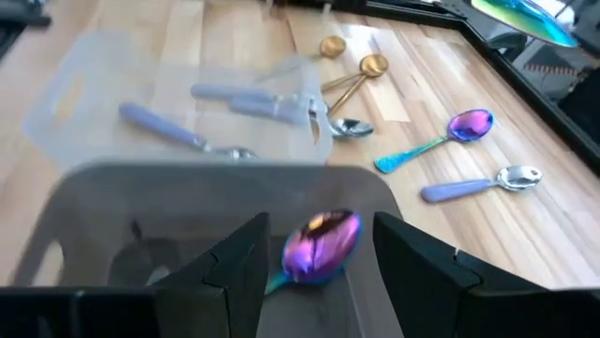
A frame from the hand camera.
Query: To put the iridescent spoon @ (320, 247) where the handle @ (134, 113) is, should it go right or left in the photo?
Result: left
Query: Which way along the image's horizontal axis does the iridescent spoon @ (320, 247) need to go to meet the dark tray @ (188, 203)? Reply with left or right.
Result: left
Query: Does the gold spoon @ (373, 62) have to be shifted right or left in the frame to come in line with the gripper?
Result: left
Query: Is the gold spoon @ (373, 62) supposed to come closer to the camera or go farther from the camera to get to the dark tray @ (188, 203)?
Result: closer
